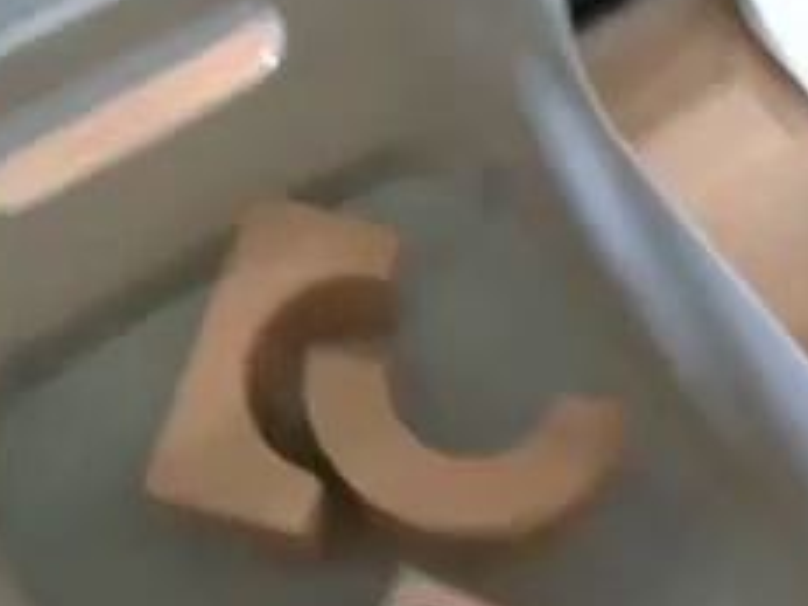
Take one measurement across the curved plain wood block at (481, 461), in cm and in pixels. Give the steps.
Real size ≈ 5.4 cm
Edge pixels: (310, 426), (601, 487)
Size in the image = √((601 - 310)² + (487 - 426)²) = 297 px
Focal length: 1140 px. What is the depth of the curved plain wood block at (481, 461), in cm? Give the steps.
Depth = focal length × real size / size in the image = 1140 × 5.4 / 297 = 20.7 cm
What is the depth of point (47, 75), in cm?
17.2
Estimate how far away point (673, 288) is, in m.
0.214
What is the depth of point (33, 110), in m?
0.192
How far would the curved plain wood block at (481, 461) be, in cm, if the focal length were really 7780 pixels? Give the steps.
Depth = focal length × real size / size in the image = 7780 × 5.4 / 297 = 141.5 cm
